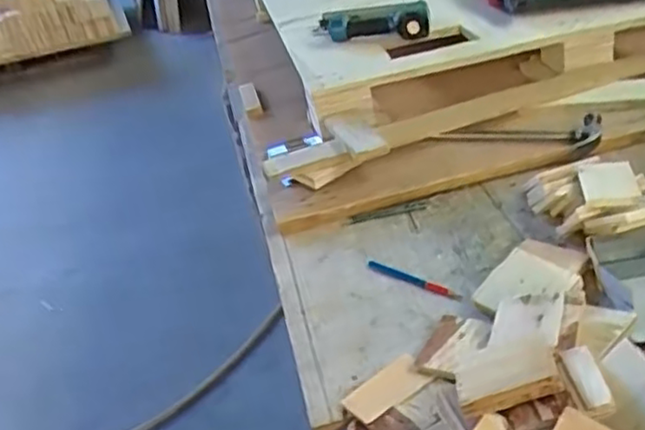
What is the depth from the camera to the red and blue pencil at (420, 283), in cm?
81.4
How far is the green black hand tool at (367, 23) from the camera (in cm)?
117.0
